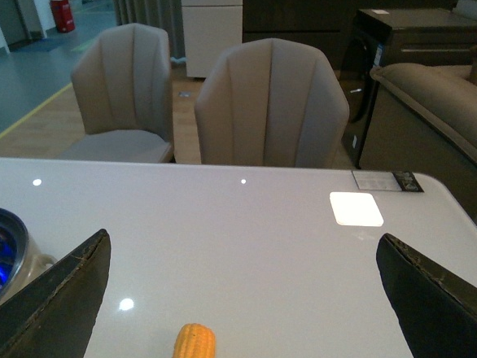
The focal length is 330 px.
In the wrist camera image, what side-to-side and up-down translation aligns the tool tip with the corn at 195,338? Left 3.2 centimeters; down 28.0 centimeters.
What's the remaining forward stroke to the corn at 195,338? 14.7 centimeters.
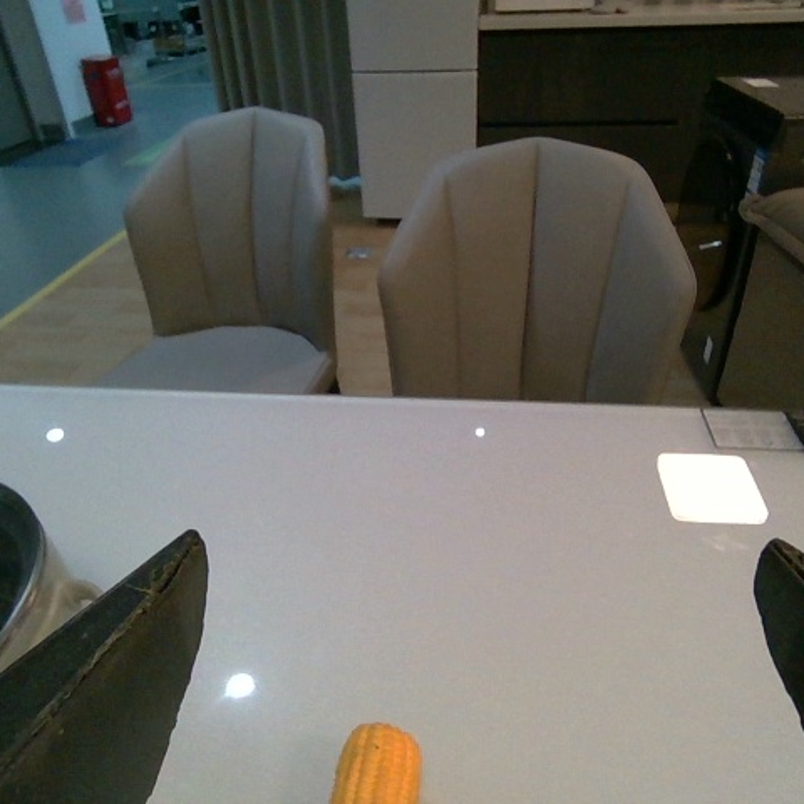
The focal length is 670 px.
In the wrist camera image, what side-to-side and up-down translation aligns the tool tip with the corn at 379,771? Left 3.4 centimeters; down 28.1 centimeters.
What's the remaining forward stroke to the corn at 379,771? 13.8 centimeters.
